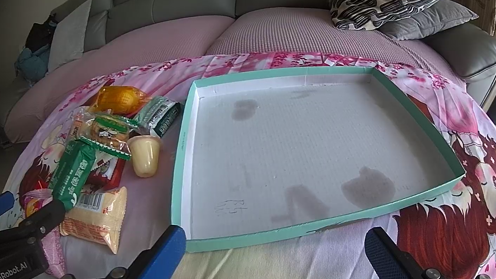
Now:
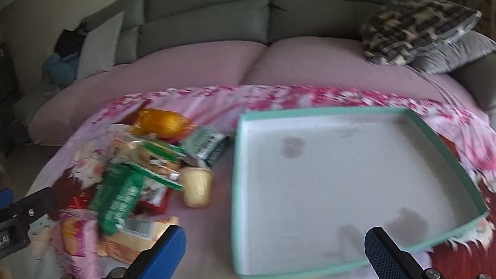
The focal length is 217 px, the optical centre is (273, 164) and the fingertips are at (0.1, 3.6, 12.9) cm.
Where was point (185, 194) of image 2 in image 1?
[134, 164]
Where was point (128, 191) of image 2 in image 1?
[80, 165]
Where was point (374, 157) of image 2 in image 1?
[333, 116]
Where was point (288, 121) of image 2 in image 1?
[242, 84]
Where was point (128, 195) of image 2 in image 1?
[79, 169]
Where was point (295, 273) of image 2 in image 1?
[238, 238]
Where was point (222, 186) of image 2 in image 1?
[170, 153]
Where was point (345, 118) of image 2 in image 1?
[304, 79]
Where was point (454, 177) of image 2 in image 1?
[425, 138]
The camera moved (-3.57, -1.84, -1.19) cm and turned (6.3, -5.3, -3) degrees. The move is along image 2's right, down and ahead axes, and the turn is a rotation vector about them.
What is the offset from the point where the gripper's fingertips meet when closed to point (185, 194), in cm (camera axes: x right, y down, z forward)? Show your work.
Same point in image 1: (134, 164)
Lens distortion: too large to triangulate
Estimated depth ≈ 22.7 cm
Right of the camera ≈ -9.9 cm
Down from the camera ≈ 3.4 cm
From the fingertips = (right, down, depth) − fingertips = (-9.9, 3.4, 22.7) − (0.1, 3.6, 12.9) = (-10.0, -0.2, 9.8) cm
Between the fingers? no
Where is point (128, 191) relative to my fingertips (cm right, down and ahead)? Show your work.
Same point in image 1: (80, 165)
Lens distortion: too large to triangulate
Estimated depth ≈ 18.1 cm
Right of the camera ≈ -14.6 cm
Down from the camera ≈ 2.8 cm
From the fingertips = (right, down, depth) − fingertips = (-14.6, 2.8, 18.1) − (0.1, 3.6, 12.9) = (-14.7, -0.8, 5.2) cm
Between the fingers? no
